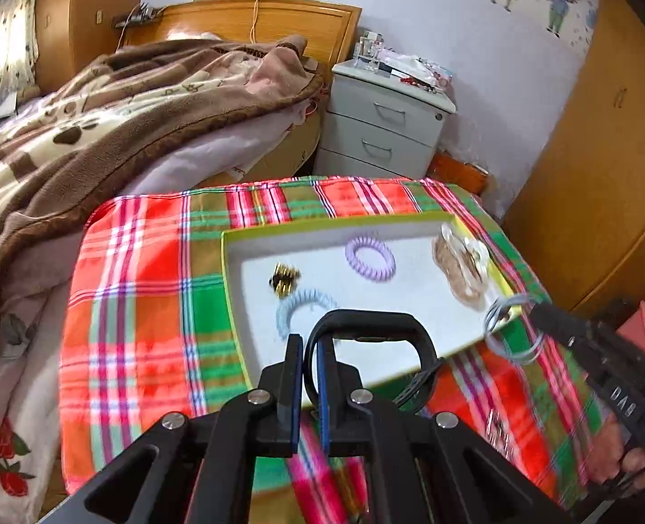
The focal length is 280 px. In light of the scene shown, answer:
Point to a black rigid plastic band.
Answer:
(373, 328)

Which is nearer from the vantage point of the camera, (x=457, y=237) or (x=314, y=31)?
(x=457, y=237)

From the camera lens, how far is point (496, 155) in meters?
1.109

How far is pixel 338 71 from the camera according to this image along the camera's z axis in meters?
0.700

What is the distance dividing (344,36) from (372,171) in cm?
63.7

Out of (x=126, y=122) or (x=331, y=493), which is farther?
(x=126, y=122)

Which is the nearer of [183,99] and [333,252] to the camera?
[333,252]

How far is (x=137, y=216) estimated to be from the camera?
0.245m

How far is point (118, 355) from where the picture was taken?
161mm

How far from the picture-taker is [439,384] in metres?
0.207

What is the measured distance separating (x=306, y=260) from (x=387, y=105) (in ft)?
2.383

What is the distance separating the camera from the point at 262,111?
0.516 meters

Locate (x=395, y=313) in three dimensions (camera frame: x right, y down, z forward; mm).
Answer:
(34, 24, 125)

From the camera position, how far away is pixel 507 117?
3.181 feet

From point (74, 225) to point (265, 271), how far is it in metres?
0.285

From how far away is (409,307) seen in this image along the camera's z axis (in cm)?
25.1

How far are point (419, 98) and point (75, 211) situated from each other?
0.882 meters

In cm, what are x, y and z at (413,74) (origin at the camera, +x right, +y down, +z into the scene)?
(33.1, -66.7, 78.2)
